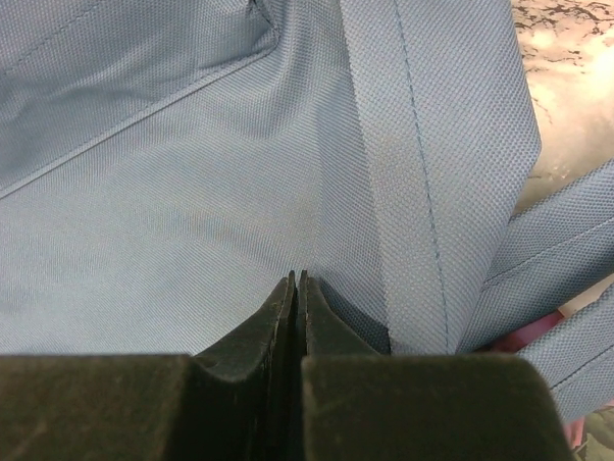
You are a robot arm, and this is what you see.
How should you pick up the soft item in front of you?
Pinch a raised fold or edge gently and lift slowly so it doesn't slip or snag.
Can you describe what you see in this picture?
Dark gripper fingers are close to a piece of grey-blue stitched fabric with folds and strap-like parts, with a patch of pale brown, stained-looking surface visible at the upper right.
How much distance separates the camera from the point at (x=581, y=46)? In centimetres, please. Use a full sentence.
The camera is separated from the point at (x=581, y=46) by 17.2 cm.
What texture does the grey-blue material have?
It has a fine woven texture.
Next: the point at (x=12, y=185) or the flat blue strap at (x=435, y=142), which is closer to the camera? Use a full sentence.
Out of the point at (x=12, y=185) and the flat blue strap at (x=435, y=142), closest to the camera is the flat blue strap at (x=435, y=142).
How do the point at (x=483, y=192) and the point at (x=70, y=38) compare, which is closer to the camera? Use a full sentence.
Between the point at (x=483, y=192) and the point at (x=70, y=38), the one more in the foreground is the point at (x=483, y=192).
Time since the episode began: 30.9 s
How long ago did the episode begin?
30.9 seconds ago
